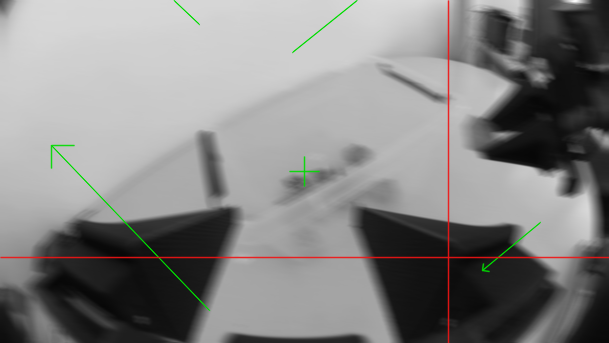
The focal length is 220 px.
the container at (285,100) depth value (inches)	23.8
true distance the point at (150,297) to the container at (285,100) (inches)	23.6
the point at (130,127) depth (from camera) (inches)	17.1
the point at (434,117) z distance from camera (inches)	9.7
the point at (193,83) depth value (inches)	18.7
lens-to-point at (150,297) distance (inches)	1.5
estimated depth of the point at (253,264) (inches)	11.5
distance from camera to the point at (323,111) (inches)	12.7
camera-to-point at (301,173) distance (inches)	14.9
